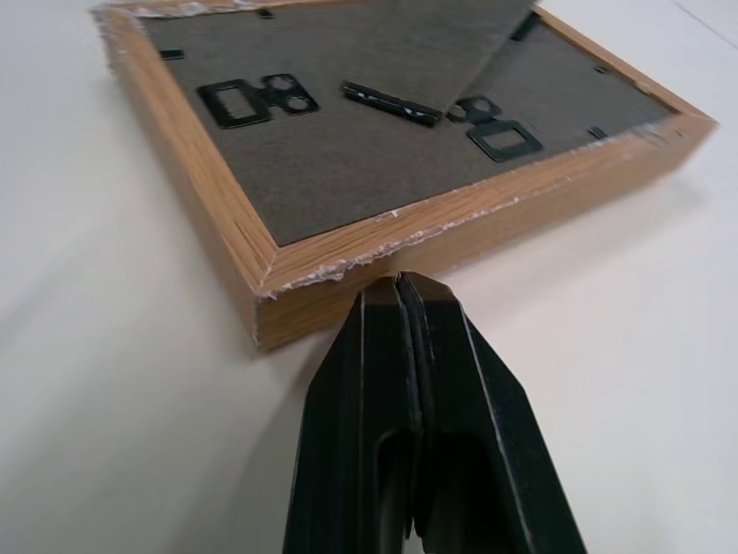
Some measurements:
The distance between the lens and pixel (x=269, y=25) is 151 mm.
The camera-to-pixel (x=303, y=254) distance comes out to 89 mm.
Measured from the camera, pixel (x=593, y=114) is 150 mm away.
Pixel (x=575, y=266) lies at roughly 143 mm from the camera.
